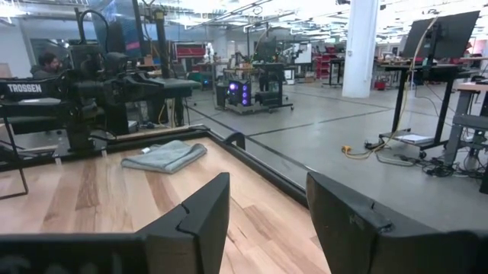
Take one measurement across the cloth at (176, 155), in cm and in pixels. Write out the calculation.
Physical size ≈ 19.9 cm
Endpoints: (128, 167), (206, 149)
Size in pixels = √((206 − 128)² + (167 − 149)²) = 80 px
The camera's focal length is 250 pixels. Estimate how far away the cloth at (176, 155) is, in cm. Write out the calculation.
Distance = focal length × physical size / size in pixels = 250 × 19.9 / 80 = 62.2 cm
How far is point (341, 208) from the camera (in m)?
0.07
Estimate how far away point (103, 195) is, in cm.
48.7
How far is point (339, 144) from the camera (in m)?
3.20
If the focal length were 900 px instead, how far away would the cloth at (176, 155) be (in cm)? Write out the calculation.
Distance = focal length × physical size / size in pixels = 900 × 19.9 / 80 = 223.9 cm
